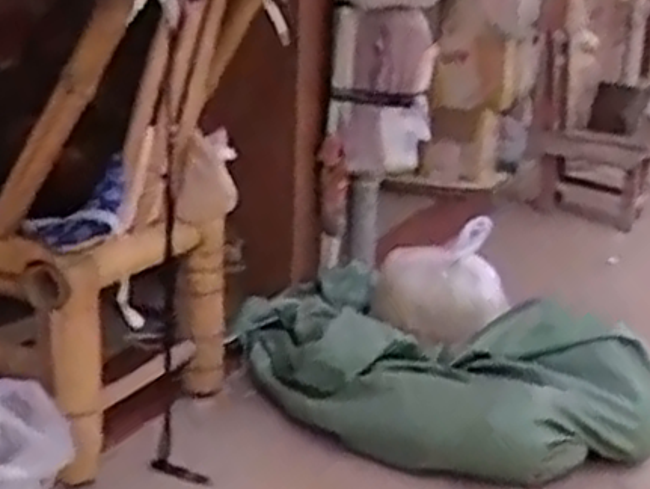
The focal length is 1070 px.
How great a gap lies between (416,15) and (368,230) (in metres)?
0.409

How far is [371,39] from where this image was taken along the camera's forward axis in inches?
76.89

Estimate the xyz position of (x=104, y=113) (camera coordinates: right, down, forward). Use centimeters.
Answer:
(-27.2, -16.1, 135.1)

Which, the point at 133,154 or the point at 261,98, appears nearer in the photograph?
the point at 133,154

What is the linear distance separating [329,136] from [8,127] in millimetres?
733

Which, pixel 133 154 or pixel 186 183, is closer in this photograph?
pixel 133 154

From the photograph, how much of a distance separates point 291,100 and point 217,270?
1.150 ft

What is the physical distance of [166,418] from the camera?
1525mm

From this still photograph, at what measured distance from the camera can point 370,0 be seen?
75.56 inches

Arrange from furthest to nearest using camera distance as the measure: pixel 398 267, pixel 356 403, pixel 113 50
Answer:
1. pixel 398 267
2. pixel 356 403
3. pixel 113 50

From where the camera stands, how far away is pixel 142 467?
1470 mm

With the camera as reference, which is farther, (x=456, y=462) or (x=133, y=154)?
(x=456, y=462)

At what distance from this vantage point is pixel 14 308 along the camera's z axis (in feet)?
4.566

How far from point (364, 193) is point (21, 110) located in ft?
2.509

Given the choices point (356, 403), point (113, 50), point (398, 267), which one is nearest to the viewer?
point (113, 50)

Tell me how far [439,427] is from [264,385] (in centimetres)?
28.6

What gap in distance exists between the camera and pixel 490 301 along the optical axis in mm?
1899

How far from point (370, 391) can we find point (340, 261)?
1.665 ft

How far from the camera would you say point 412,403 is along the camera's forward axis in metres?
1.602

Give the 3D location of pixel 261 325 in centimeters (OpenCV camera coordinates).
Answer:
(-11.0, 14.0, 185.3)

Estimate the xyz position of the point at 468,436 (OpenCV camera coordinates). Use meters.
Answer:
(0.219, 0.293, 1.610)

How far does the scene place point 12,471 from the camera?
46.99 inches

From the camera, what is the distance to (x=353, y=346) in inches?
64.81
